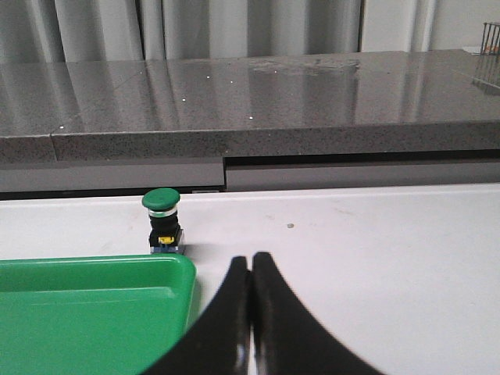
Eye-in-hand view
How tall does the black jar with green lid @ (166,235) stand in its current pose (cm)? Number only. 7.7
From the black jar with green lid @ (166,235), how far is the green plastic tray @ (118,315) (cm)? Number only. 8.7
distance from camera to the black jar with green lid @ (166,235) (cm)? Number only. 40.0
